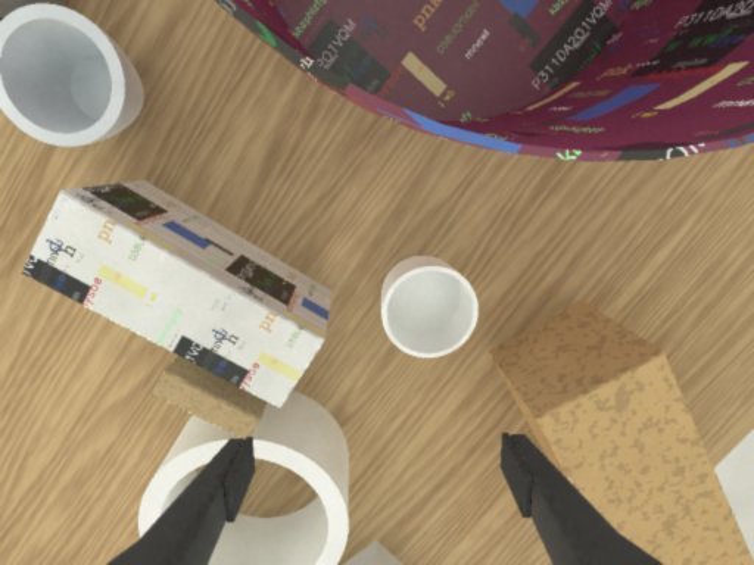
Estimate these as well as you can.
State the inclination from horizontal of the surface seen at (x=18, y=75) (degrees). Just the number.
81
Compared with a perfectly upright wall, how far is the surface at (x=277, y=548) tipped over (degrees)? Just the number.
0
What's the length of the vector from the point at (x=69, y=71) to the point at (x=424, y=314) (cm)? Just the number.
18.8
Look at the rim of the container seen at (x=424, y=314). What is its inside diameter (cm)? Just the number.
4.0
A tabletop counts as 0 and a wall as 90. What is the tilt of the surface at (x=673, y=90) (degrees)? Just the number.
84
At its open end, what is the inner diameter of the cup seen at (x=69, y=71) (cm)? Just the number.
3.8
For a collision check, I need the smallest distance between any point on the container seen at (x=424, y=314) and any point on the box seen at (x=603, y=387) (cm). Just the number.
2.7
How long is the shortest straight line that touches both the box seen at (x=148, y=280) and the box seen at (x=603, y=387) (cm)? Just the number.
8.9
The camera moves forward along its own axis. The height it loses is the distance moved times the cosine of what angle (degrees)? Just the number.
16
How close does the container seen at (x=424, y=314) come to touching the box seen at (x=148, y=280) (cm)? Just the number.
2.3
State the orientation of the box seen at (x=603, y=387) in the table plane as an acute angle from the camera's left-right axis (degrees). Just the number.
60
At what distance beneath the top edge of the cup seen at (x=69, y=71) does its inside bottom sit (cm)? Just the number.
3.1
